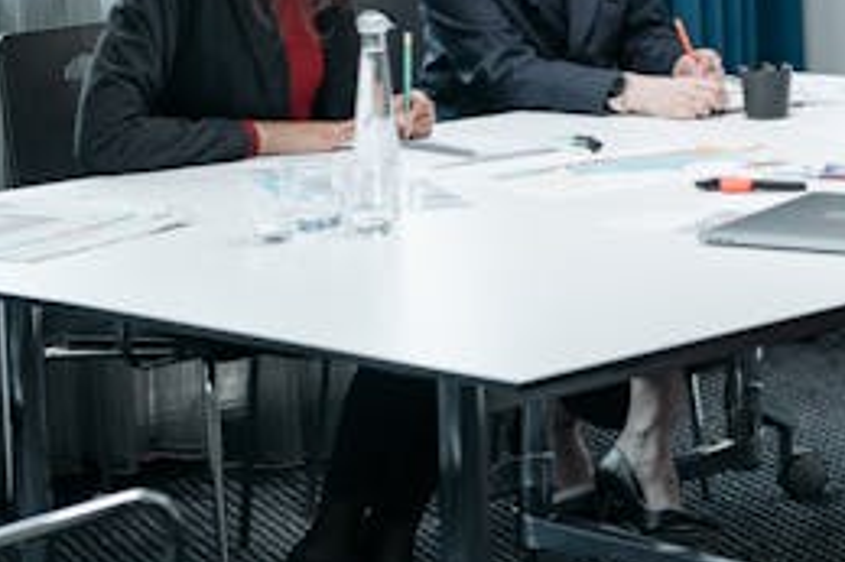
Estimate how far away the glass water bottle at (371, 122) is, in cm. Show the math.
Opposite edges: (375, 12), (374, 232)
Actual size across the line of sight ≈ 27.3 cm
Size in the image = √((375 − 374)² + (232 − 12)²) = 220 px
Focal length ≈ 2840 px
Depth = focal length × actual size ÷ size in the image = 2840 × 27.3 ÷ 220 = 352.4 cm
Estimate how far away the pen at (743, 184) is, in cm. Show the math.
Opposite edges: (695, 183), (806, 183)
Actual size across the line of sight ≈ 14.6 cm
Size in the image = 806 − 695 = 111 px
Depth = focal length × actual size ÷ size in the image = 2840 × 14.6 ÷ 111 = 373.5 cm
